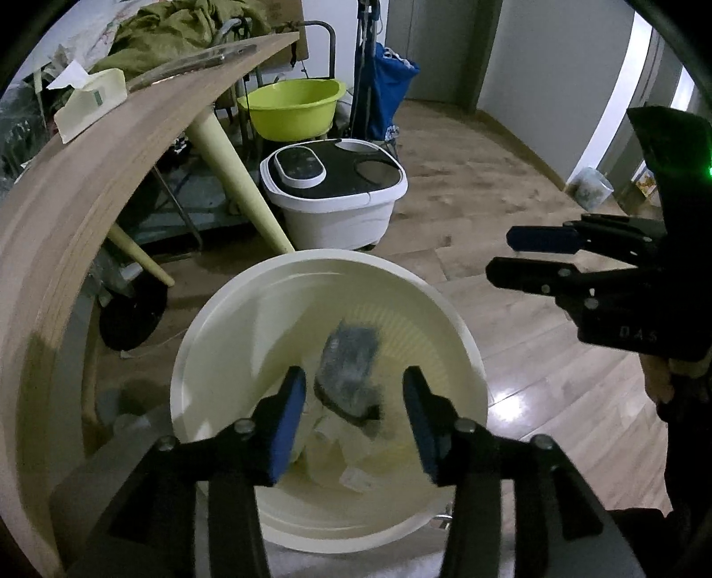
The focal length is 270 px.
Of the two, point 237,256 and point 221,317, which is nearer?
point 221,317

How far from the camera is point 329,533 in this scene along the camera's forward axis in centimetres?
14.1

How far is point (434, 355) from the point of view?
23.5cm

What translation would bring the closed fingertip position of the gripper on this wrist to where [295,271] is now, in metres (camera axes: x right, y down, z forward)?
(-0.046, -0.058, 0.093)

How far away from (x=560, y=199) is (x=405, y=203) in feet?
4.060

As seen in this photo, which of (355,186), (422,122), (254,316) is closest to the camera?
(254,316)

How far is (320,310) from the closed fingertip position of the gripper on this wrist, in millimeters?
129

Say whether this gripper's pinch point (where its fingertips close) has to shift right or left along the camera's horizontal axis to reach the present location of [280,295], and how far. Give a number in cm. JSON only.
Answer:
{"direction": "left", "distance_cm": 6.0}

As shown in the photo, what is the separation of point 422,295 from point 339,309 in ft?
0.259

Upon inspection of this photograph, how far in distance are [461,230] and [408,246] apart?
28.2 centimetres

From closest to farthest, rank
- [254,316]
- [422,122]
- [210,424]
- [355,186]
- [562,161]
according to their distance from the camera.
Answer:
[210,424] < [254,316] < [355,186] < [562,161] < [422,122]

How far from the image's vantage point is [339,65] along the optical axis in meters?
1.546

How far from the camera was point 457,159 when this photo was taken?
144.7 centimetres

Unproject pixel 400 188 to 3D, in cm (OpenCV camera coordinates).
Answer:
(13.7, -31.3, 71.2)

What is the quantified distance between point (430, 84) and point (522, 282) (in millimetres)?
2806

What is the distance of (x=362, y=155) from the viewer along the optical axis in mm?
775

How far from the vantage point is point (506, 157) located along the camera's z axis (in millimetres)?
1565

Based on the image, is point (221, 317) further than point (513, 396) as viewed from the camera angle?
No

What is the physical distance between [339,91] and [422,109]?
1562 millimetres

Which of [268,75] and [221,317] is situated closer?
[221,317]

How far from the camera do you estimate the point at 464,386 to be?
20.5 cm

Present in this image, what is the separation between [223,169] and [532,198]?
5.474 ft

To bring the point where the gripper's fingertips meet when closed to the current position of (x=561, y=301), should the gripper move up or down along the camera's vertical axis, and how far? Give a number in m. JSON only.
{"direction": "up", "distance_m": 0.034}

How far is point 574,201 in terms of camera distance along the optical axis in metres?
1.402

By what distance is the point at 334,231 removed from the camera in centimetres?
79.1

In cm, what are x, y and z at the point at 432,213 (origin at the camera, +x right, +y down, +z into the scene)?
(36.6, -39.2, 114.9)

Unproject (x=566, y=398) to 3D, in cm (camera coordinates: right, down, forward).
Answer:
(78.1, 35.7, 71.8)
